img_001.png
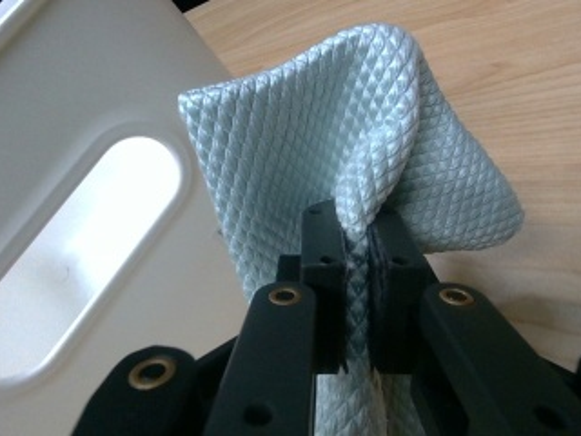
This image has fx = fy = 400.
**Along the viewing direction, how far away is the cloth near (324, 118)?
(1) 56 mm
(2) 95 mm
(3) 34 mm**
(2)

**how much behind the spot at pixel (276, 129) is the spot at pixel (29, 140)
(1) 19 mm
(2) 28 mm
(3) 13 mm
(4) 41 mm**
(4)

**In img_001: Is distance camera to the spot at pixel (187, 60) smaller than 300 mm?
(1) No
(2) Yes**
(2)

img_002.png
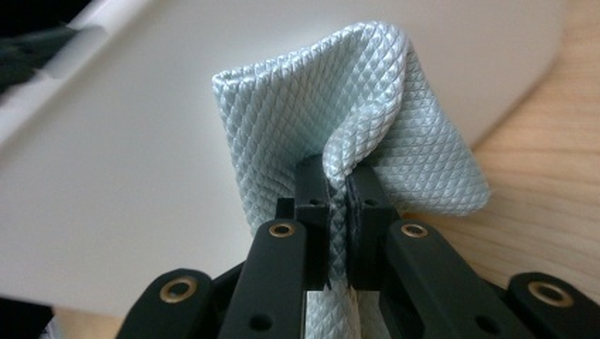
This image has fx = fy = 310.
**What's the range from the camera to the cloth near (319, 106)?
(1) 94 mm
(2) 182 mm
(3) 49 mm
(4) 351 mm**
(1)

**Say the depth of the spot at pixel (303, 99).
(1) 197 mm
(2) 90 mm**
(2)

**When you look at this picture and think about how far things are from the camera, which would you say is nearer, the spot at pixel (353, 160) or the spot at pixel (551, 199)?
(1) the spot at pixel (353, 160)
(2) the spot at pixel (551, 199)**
(1)

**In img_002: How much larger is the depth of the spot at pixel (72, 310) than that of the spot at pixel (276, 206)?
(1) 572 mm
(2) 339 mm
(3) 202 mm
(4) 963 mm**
(3)

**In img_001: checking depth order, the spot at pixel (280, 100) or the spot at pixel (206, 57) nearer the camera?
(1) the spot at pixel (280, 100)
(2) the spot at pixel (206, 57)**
(1)

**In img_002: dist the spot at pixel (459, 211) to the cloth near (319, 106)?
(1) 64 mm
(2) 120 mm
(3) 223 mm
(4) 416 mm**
(1)

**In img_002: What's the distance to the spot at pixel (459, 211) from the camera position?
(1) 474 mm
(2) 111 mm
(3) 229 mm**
(2)

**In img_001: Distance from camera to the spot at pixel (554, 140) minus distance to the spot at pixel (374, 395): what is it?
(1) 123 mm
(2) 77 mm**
(2)

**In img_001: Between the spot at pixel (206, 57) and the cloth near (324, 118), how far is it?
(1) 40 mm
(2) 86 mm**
(2)

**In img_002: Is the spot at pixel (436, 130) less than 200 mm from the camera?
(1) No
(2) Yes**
(2)

